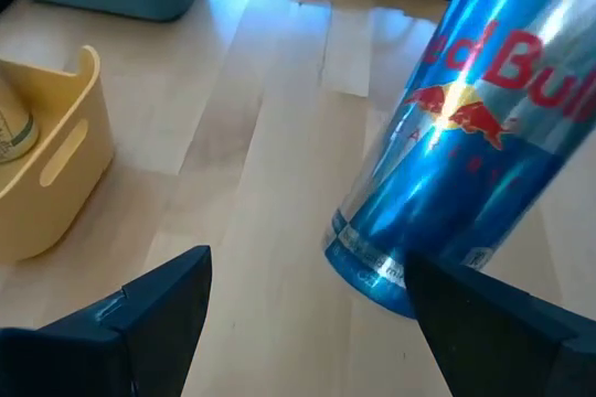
1. Would the yellow tray near (31, 189) remain out ahead of the end effector after it moves 13 cm forward? (yes/no)
no
2. Shift needed to aim at the blue-and-silver can near (461, 154), excluding any forward motion? Measure in cm.
4.2 cm to the right, 3.5 cm up
3. How far apart sideways are the gripper tips and the yellow tray near (31, 189), and in what direction? Measure in cm.
13.7 cm to the left
